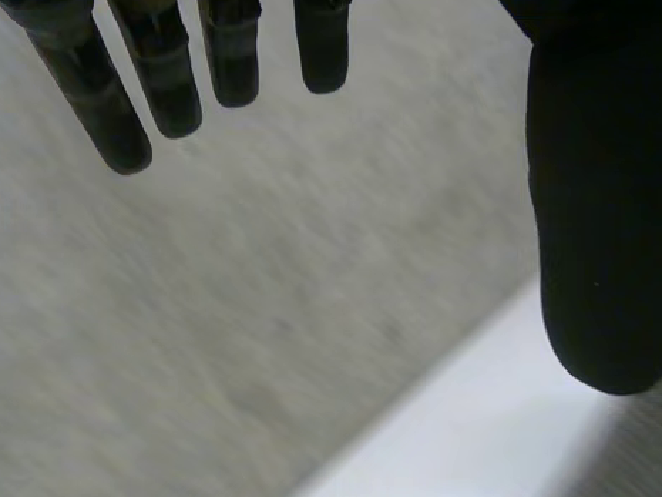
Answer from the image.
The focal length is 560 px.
pixel (520,452) distance to camera	44 centimetres
nearest pick (pixel (306,133), pixel (20,376))	Pixel (20,376)
pixel (276,462) → pixel (20,376) length	25 centimetres
pixel (276,462) depth (from camera)	55 centimetres
pixel (463,225)–pixel (103,442) distance	49 centimetres
pixel (103,442) camera depth	47 centimetres
camera depth of pixel (463,225)	73 centimetres
